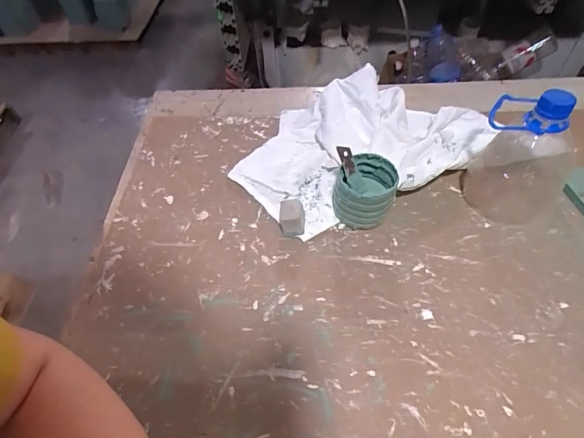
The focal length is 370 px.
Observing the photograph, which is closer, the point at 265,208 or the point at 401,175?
the point at 401,175

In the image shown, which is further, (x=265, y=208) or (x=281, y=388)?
(x=265, y=208)

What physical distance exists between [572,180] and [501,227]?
0.329 ft

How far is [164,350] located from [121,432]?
10.6 cm

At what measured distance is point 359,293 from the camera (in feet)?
1.287

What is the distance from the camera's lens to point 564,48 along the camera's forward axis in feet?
4.516

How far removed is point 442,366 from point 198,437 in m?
0.224

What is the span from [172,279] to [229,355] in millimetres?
113

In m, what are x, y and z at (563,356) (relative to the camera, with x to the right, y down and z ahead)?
(0.247, 0.125, 0.341)

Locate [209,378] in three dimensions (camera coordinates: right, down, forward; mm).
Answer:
(-77, 148, 346)

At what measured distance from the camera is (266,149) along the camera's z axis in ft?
1.758

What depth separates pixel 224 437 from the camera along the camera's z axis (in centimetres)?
31.5

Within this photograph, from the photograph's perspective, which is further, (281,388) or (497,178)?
(497,178)

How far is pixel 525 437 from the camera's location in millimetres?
306

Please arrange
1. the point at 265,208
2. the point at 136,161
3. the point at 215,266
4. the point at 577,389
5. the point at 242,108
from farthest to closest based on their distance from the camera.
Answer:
the point at 242,108
the point at 136,161
the point at 265,208
the point at 215,266
the point at 577,389

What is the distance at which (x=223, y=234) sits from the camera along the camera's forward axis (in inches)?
17.80

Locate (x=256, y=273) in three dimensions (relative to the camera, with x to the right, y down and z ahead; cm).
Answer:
(-4.0, 6.1, 41.6)

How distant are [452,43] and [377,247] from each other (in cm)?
110.9

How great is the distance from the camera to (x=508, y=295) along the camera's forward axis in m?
0.380

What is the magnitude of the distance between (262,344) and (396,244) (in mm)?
186

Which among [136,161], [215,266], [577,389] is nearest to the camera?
[577,389]

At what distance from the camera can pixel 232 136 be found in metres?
0.574

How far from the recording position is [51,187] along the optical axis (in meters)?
2.056
